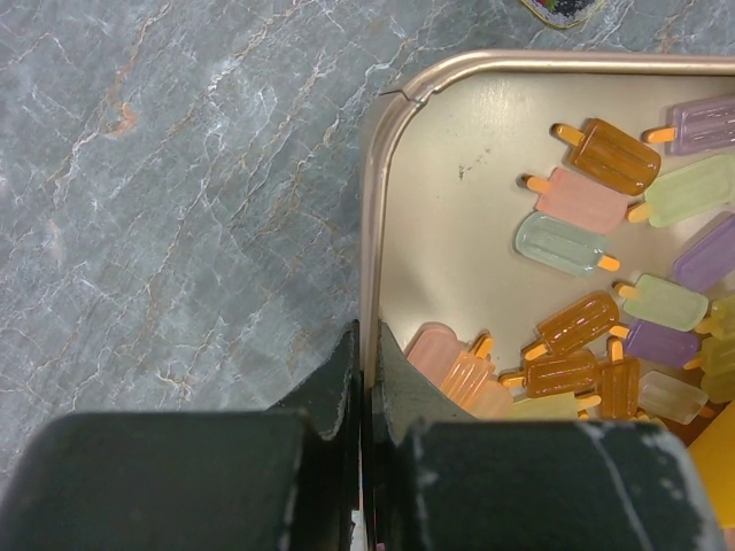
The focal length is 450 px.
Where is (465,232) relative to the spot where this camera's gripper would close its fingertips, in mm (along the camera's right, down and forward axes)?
(33, -34, 7)

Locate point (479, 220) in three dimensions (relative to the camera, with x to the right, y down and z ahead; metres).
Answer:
(0.036, -0.019, 0.156)

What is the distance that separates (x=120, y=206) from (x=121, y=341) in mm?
73

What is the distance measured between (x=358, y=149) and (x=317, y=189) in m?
0.028

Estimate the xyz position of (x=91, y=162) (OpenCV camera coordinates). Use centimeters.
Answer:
(-15.0, -6.1, 23.7)

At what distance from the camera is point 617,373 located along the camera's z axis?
17.6 cm

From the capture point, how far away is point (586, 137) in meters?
0.148

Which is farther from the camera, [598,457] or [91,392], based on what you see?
[91,392]

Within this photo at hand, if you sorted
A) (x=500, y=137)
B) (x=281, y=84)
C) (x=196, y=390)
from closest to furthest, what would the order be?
(x=500, y=137), (x=281, y=84), (x=196, y=390)

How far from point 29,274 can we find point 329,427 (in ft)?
0.846

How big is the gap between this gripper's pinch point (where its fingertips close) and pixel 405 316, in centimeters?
1.9

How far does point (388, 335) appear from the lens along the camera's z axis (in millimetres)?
132

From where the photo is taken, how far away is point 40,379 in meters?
0.253

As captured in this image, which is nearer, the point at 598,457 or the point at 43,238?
the point at 598,457

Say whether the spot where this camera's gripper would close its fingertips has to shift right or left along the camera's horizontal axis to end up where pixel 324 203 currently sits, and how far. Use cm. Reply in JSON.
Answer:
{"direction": "left", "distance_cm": 2.3}

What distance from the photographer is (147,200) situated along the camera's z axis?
234 millimetres

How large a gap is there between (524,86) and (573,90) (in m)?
0.016

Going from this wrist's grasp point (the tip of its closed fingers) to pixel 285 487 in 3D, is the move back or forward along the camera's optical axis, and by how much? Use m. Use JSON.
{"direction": "back", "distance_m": 0.116}

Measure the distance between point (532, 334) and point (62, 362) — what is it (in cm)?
24.9

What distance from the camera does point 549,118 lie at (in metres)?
0.146

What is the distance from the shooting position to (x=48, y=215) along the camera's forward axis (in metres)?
0.243

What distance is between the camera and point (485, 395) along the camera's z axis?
0.564 feet

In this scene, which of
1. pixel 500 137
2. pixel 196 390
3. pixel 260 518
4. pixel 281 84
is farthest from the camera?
pixel 196 390

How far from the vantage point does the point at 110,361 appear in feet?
0.806

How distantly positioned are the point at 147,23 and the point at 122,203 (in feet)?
0.303

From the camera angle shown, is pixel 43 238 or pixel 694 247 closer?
pixel 694 247

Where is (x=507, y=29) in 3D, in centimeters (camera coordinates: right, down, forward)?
(6.0, -11.3, 20.3)
